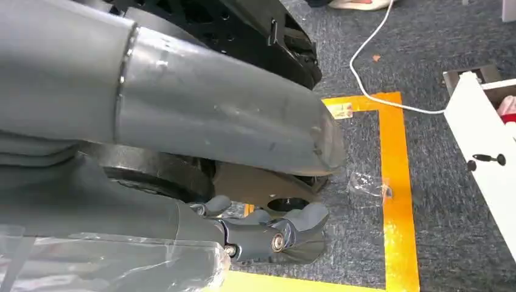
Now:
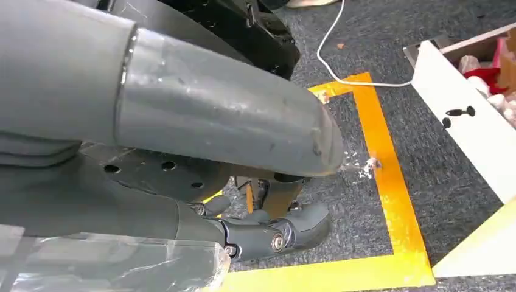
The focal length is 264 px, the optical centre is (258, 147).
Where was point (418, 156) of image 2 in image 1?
[433, 193]
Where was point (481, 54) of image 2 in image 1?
out of view
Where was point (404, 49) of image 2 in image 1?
[444, 73]
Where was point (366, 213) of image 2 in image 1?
[366, 240]
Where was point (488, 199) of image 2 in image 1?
[501, 255]
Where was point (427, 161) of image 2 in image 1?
[442, 200]
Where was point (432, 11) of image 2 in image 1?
[485, 36]
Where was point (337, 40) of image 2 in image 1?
[374, 51]
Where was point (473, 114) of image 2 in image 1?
[503, 163]
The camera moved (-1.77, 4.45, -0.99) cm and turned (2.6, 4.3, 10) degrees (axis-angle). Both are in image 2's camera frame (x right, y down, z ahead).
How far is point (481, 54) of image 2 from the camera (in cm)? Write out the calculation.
Same point in image 1: out of view, so can't triangulate
Depth by eye ≈ 63.5 cm
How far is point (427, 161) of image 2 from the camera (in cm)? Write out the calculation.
Same point in image 1: (442, 200)
Lens distortion: small
With the camera's turn undone = (442, 200) rotated by (-2.6, -4.3, -10) degrees = (422, 180)
Shift in y = 180 - 161 = 19 px
Pixels from centre = 180 - 147 = 33 px
Depth = (focal length × move down - pixels from centre × move ahead) / shift = (264 × 4.45 - 33 × (-0.99)) / 19 = (1174.8 - (-32.67)) / 19 = 1207.47 / 19 = 63.6 cm
